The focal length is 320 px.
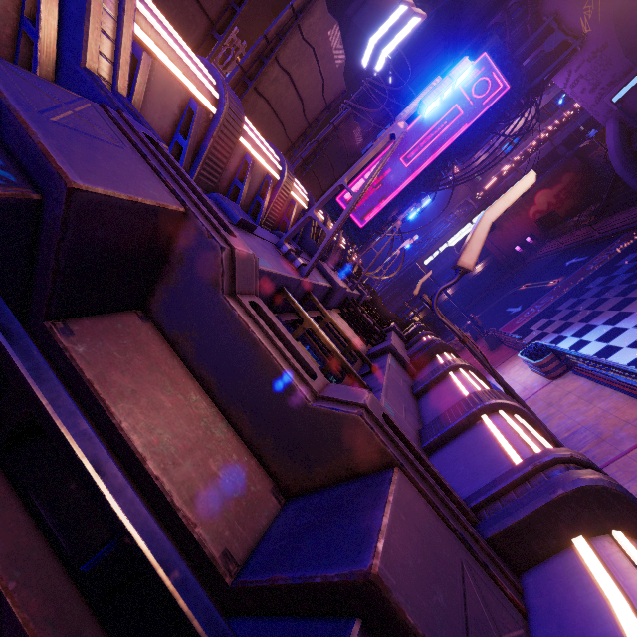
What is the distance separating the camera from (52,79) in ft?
6.23

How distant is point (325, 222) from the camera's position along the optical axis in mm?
8188

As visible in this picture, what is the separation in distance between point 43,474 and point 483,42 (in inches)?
1063

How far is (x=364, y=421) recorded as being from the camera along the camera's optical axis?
1.37m

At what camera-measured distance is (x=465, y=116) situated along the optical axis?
66.0ft

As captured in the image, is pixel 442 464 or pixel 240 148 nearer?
pixel 442 464

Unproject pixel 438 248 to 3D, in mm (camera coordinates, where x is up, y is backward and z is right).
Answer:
(4489, -20375, 7672)

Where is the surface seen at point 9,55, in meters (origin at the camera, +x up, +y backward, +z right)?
(1.53, -1.86, -1.80)

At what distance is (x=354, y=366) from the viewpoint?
553 cm

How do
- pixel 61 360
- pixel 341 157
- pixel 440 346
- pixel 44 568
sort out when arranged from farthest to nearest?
pixel 341 157
pixel 440 346
pixel 61 360
pixel 44 568

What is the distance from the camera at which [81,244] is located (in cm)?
119

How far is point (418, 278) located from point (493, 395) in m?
42.5

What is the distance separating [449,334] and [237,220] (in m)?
34.7

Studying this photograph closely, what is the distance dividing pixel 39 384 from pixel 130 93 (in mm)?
2481

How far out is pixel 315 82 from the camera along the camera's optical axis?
9641 mm

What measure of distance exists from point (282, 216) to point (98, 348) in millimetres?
5034

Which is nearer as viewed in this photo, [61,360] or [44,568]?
[44,568]

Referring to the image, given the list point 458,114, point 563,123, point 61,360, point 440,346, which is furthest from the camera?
point 563,123

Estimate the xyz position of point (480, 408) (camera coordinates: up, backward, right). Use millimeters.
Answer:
(-812, -2871, 1458)

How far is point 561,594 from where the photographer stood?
1237mm

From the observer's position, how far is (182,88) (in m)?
2.90

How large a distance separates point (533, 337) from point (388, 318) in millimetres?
8210

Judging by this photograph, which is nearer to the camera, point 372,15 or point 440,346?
point 440,346
